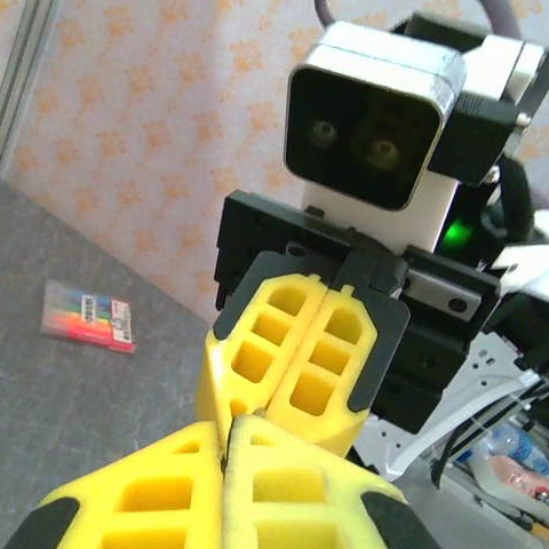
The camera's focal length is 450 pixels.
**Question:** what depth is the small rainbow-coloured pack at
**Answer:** ~642 mm

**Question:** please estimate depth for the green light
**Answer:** ~240 mm

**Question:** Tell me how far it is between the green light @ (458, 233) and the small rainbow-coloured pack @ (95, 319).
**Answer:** ~515 mm

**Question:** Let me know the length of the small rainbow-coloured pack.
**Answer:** ~125 mm

